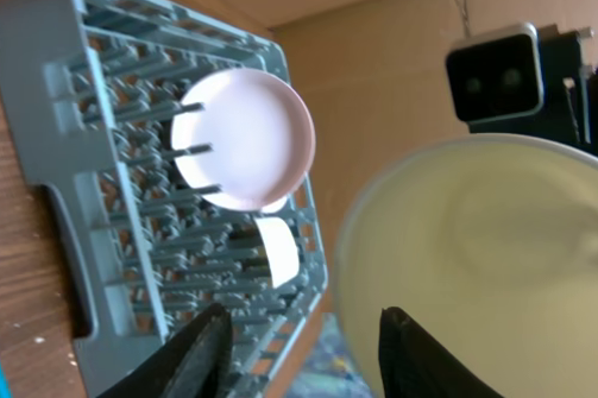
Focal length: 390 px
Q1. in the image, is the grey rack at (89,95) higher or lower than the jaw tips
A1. Higher.

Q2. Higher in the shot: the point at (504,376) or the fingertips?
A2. The fingertips.

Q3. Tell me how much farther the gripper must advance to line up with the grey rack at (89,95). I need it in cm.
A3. Roughly 24.8 centimeters.

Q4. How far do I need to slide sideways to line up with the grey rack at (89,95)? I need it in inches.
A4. 7.1 inches to the left.

